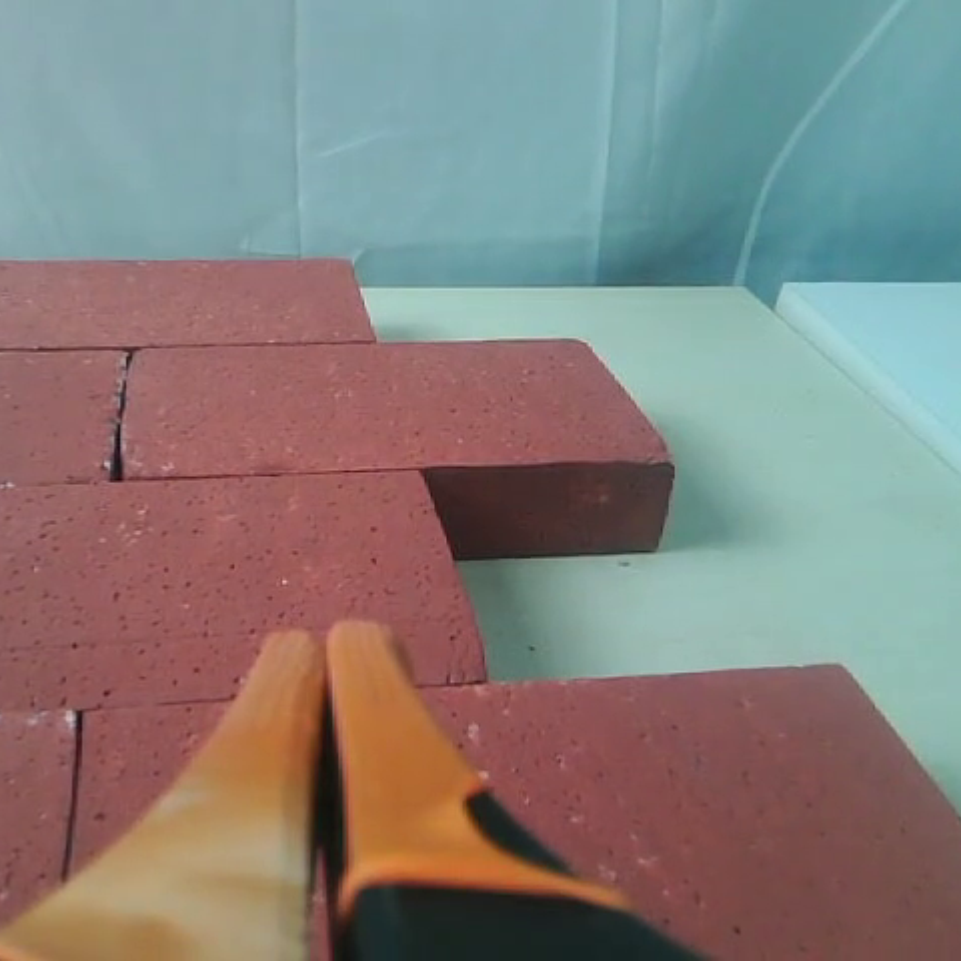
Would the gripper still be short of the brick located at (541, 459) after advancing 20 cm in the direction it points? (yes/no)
Yes
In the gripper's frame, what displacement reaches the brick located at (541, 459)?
90 mm to the right, then 80 mm down, then 283 mm forward
